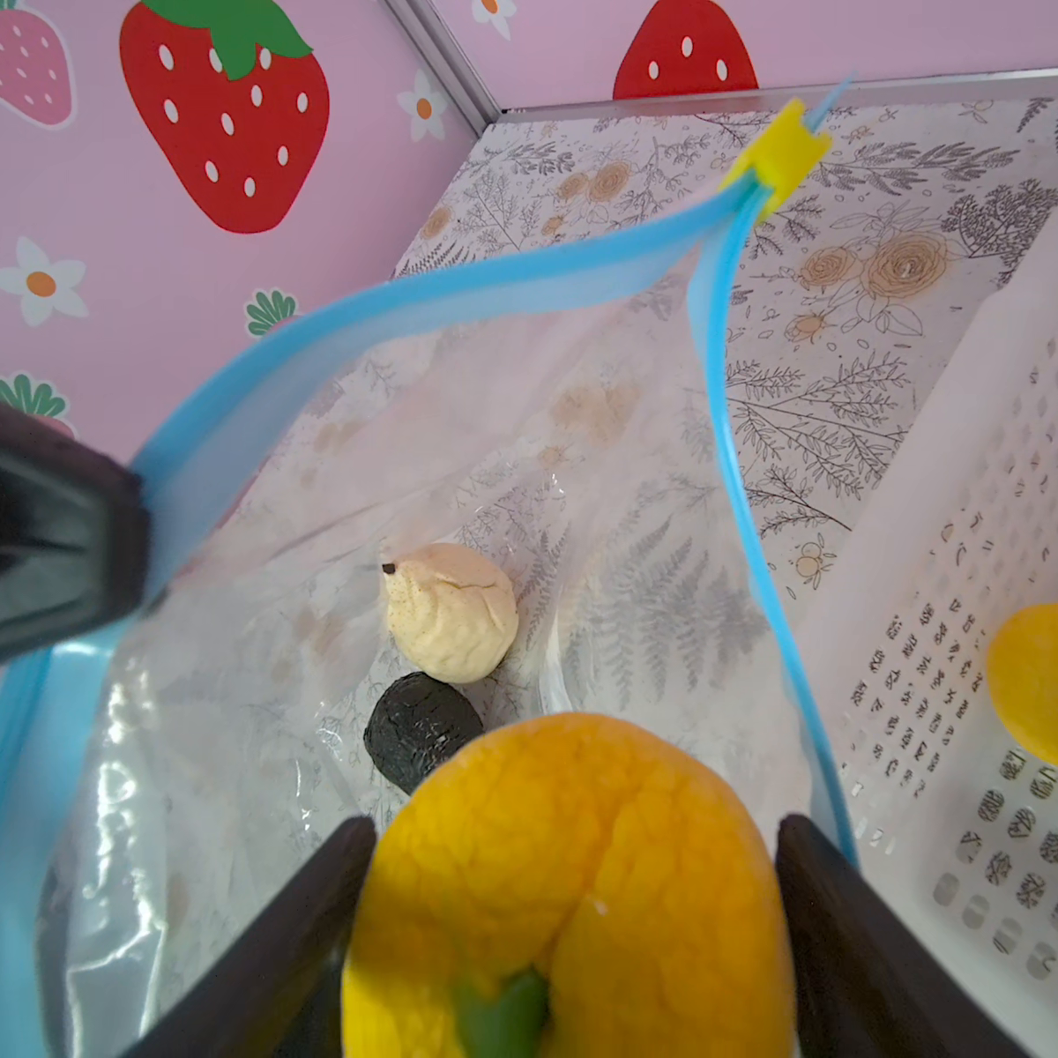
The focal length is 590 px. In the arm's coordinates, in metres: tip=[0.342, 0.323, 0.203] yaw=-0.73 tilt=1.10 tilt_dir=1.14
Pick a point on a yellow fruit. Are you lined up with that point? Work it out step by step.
Yellow fruit: pixel (562, 880)
Where the gripper would land if lowered straight down: (568, 854)
Offset right in the picture ≈ 0.010 m
Offset up in the picture ≈ -0.004 m
Picture right, in the arm's axes = (cos(yaw), sin(yaw)) = (cos(-0.73), sin(-0.73)) = (0.745, -0.667)
Picture up, in the arm's axes = (-sin(yaw), cos(yaw)) = (0.667, 0.745)
Move = offset right × picture right + offset up × picture up = 0.010 × (0.745, -0.667) + (-0.004) × (0.667, 0.745) = (0.005, -0.010) m
Goal = tip + move = (0.342, 0.323) + (0.005, -0.010) = (0.347, 0.313) m
Length of the move = √(0.005² + (-0.010)²) = 0.011 m
Lined up (within 0.02 m)? 0.011 < 0.02, so yes
